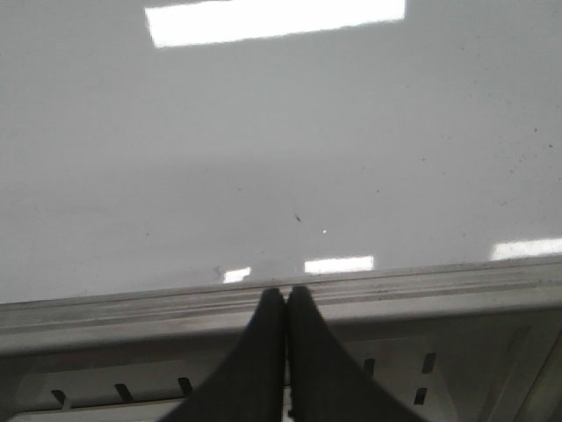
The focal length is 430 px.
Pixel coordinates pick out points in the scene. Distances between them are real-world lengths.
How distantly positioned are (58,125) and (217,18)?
85 millimetres

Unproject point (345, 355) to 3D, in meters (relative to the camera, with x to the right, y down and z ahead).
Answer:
(0.011, 0.028, 0.079)

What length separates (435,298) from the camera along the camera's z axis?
0.17m

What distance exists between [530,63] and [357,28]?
0.255 feet

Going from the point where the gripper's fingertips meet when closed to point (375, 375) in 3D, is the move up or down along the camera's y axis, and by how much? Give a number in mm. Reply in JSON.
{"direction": "down", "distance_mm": 53}

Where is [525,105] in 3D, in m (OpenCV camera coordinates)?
(0.106, -0.042, 0.190)

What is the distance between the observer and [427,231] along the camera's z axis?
0.19m

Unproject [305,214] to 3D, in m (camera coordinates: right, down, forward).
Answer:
(0.009, 0.005, 0.189)

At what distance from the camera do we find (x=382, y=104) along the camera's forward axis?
0.629 feet

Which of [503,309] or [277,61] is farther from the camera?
[277,61]

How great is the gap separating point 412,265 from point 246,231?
7.3cm

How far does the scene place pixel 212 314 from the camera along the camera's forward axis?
0.17 metres

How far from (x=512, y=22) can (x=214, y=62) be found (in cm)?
13.4

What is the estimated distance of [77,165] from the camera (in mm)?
190

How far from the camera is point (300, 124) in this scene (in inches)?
7.54

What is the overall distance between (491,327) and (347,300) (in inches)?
2.54

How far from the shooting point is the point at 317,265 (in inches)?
7.31

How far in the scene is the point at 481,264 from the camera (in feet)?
0.59

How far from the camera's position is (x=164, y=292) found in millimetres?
181

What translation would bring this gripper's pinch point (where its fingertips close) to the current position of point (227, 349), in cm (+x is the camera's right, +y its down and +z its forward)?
(-2.4, 2.9, 6.0)

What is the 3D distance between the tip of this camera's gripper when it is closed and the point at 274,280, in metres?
0.07

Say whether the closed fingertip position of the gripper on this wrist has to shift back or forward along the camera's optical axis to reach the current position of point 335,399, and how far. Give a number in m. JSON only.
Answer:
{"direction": "back", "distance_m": 0.052}
